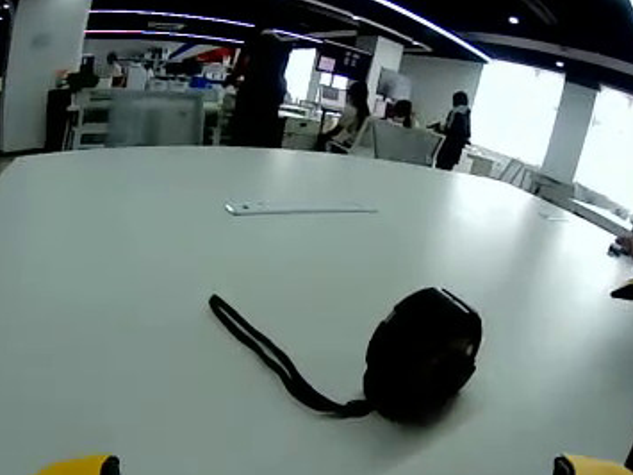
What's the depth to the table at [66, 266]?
about 344 mm
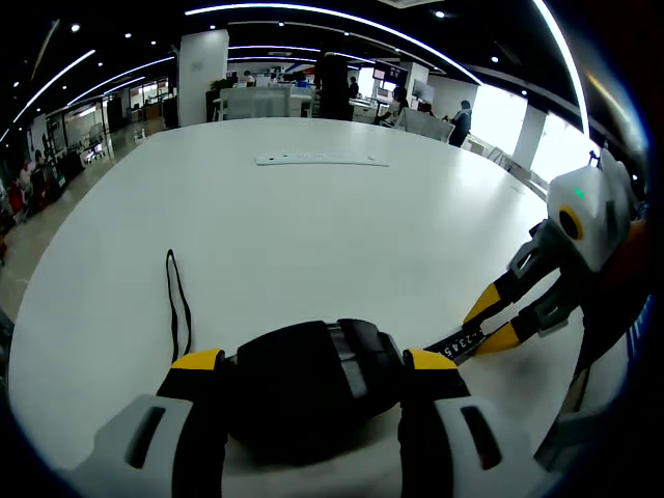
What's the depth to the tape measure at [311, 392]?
about 65 mm
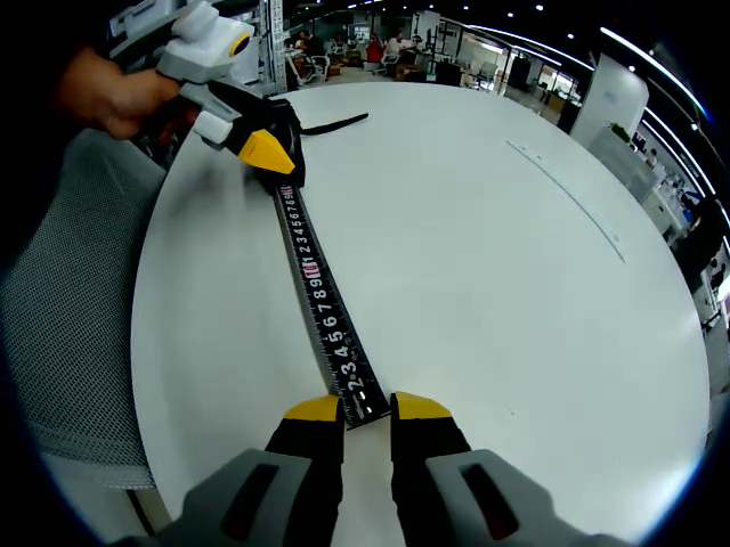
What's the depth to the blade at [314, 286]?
about 148 mm
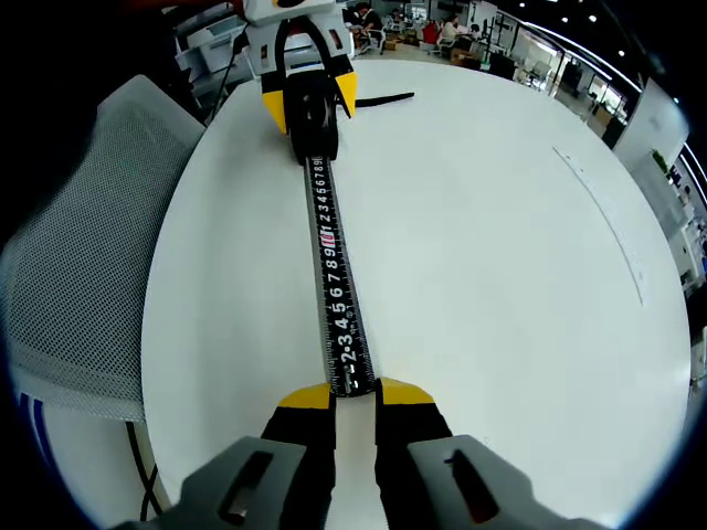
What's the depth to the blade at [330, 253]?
about 154 mm
